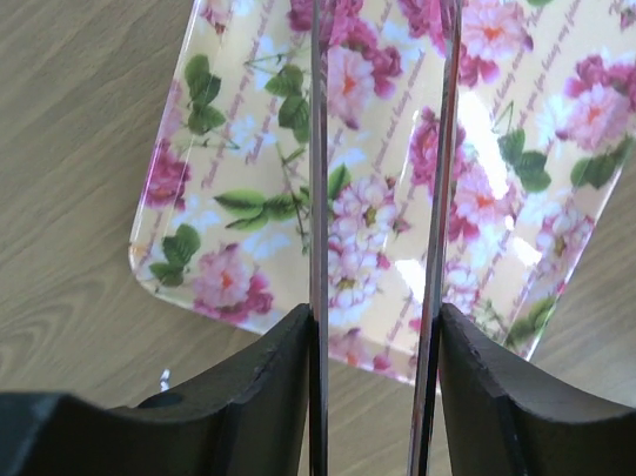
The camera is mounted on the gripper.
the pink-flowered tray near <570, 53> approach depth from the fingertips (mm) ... 138
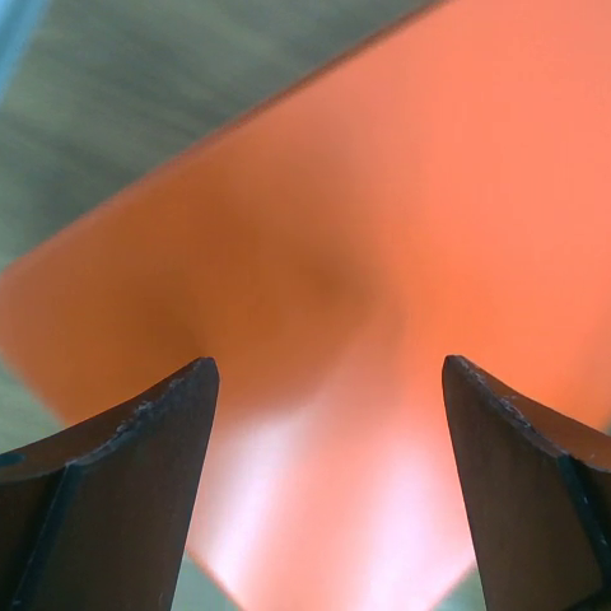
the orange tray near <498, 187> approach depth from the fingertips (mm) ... 78
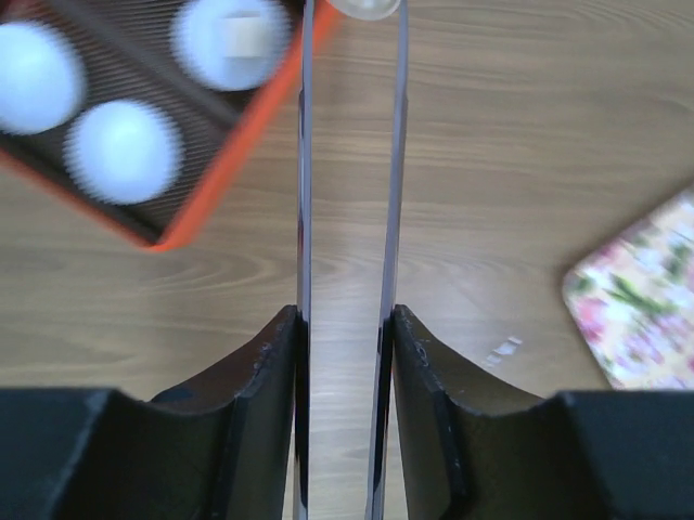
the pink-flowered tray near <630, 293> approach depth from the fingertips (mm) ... 138
